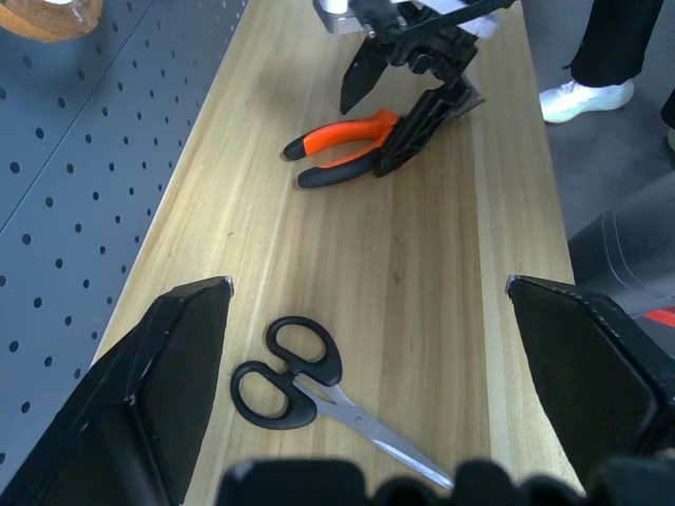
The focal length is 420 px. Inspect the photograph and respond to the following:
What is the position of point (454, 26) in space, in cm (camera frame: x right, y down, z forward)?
(6.4, -12.6, 22.6)

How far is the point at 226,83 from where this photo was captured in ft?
1.24

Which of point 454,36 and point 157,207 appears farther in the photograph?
point 157,207

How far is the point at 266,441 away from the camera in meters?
0.23

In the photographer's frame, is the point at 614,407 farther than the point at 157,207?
No

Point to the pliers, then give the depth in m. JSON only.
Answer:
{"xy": [344, 162], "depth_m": 0.297}

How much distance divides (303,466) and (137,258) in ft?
0.92

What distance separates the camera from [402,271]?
26.5 cm

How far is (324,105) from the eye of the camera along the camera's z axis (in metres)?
0.34

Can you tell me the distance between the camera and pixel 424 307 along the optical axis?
0.25m

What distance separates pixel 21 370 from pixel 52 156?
4.56 inches

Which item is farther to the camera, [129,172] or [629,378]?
[129,172]

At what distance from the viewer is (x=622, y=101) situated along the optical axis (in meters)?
1.12

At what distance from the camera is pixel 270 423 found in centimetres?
22.4

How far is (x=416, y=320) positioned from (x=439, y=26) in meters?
0.16

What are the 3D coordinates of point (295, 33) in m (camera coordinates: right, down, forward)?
(-0.040, -0.217, 0.404)

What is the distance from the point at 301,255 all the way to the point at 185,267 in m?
0.08

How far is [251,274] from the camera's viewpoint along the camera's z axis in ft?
0.91
